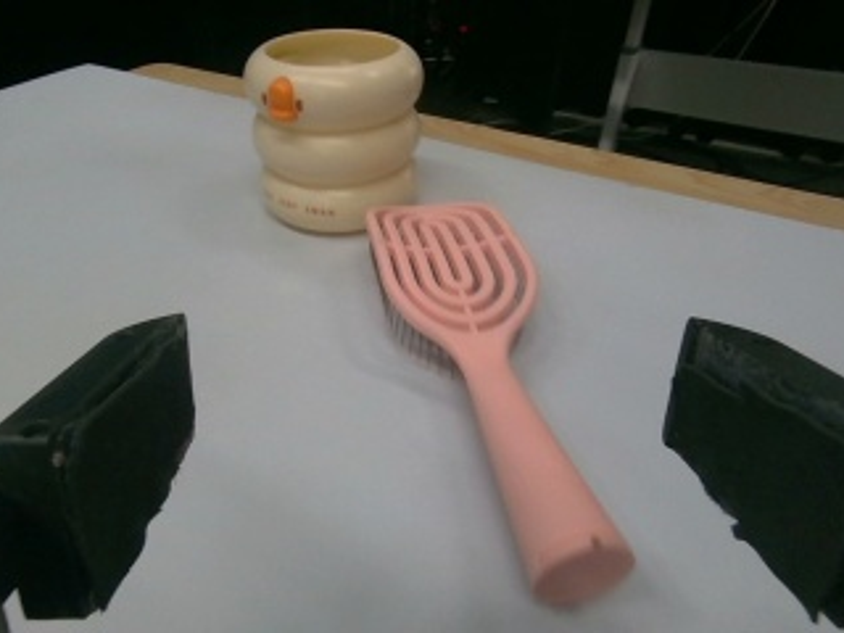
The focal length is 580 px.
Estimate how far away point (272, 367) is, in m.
0.266
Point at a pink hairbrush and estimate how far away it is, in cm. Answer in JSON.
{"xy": [454, 270], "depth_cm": 27.3}
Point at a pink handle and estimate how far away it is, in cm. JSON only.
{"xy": [576, 552], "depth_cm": 15.9}
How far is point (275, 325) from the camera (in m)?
0.289
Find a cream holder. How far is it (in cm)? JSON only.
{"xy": [336, 77], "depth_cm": 29.5}
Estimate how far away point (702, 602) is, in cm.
17.9
